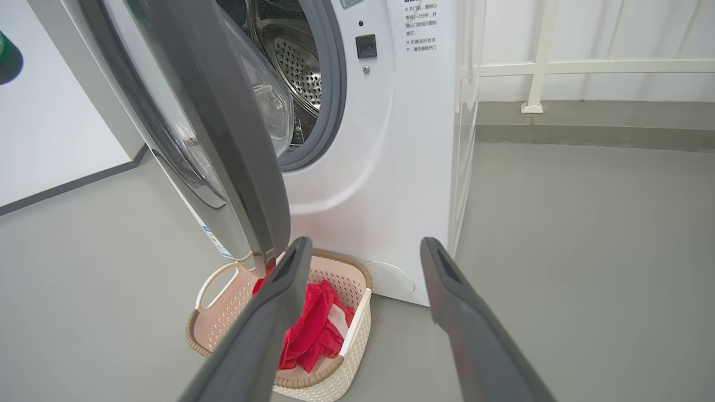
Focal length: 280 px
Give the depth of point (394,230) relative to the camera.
41.8 centimetres

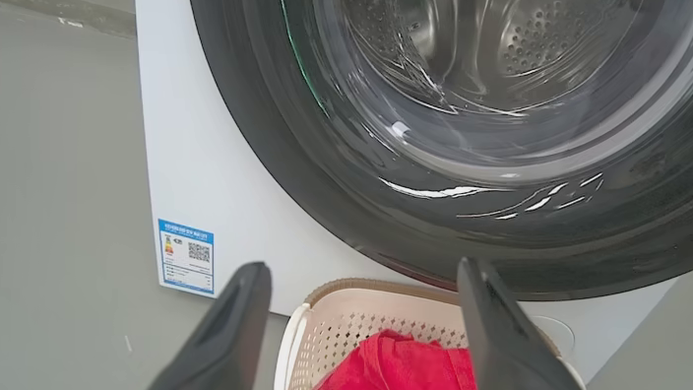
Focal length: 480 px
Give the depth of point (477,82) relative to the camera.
43.3 centimetres

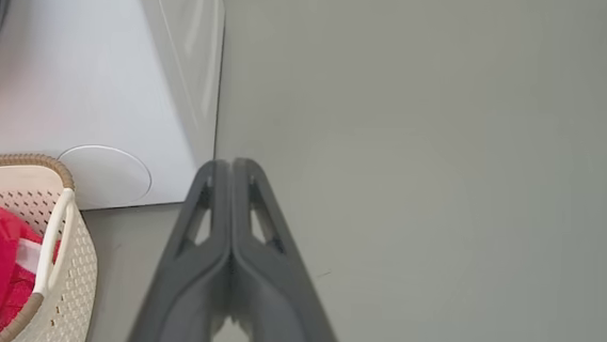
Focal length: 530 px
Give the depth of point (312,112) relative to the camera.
71.4 centimetres

